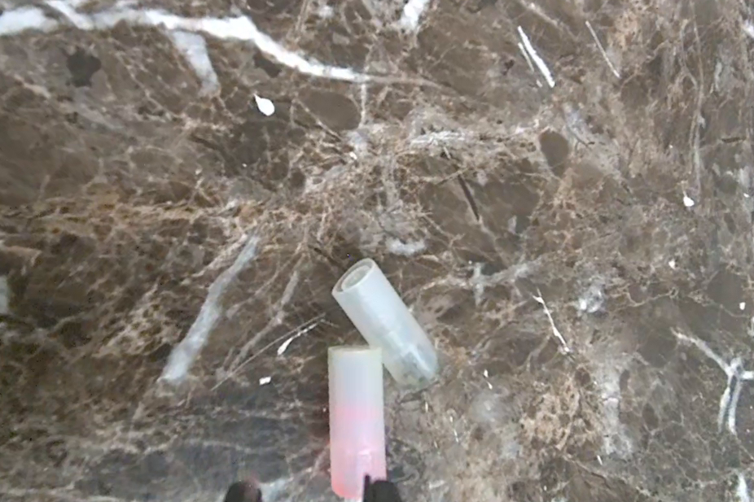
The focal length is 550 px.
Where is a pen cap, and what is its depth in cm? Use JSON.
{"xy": [373, 306], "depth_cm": 15.5}
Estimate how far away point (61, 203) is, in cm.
13.3
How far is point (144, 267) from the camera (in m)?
0.14
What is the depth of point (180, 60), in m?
0.15
